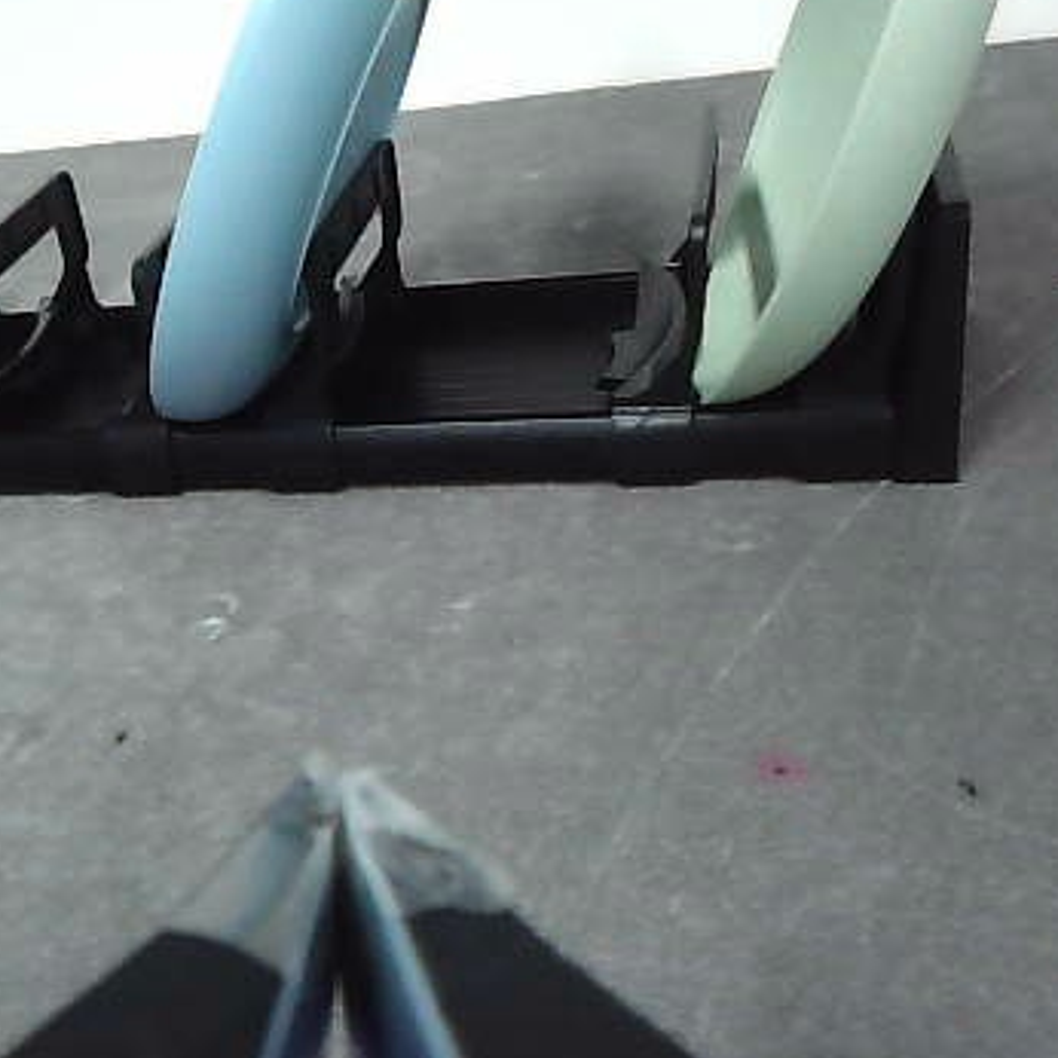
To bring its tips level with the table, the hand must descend 0.127m.
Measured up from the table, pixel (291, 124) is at 0.122m.
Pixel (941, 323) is 0.045m above the table.
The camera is 0.219m above the table.
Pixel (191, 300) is 0.080m above the table.
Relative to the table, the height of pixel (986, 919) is 0.000m.
